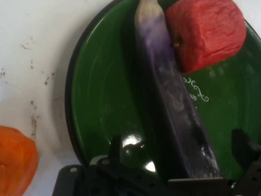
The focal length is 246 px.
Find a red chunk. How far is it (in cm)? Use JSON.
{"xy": [206, 33], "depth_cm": 20.8}
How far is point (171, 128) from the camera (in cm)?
21.3
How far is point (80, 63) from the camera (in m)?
0.211
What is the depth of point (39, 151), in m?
0.208
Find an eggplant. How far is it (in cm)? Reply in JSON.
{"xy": [175, 102], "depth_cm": 21.7}
